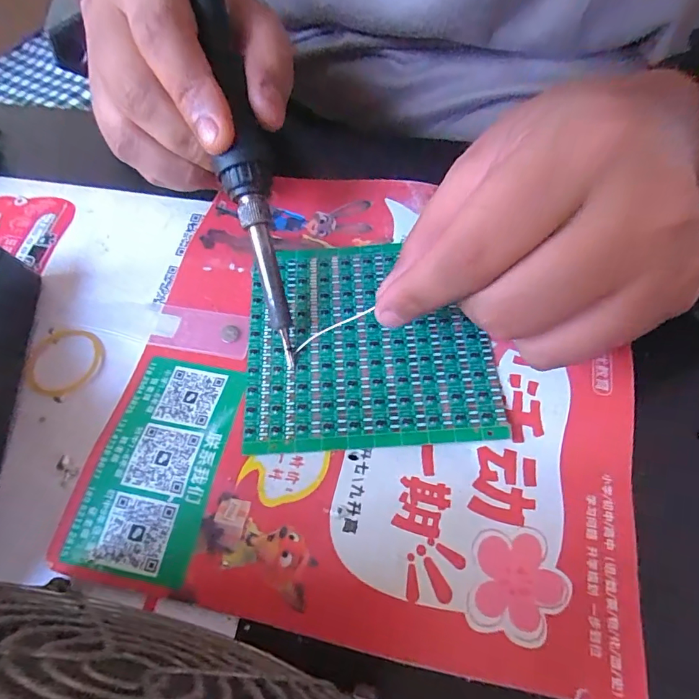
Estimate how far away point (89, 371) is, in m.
0.19
